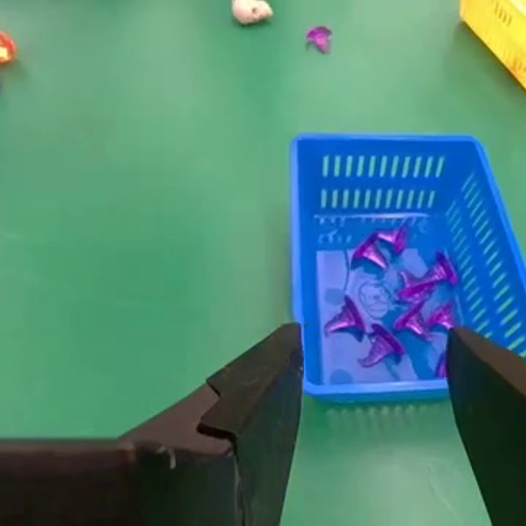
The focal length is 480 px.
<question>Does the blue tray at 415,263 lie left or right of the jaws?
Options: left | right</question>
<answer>right</answer>
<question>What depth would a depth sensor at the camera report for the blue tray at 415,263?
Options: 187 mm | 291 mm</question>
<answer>291 mm</answer>
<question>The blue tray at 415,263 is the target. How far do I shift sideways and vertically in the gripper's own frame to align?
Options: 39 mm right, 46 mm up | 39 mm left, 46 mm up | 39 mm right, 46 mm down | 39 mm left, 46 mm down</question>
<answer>39 mm right, 46 mm down</answer>
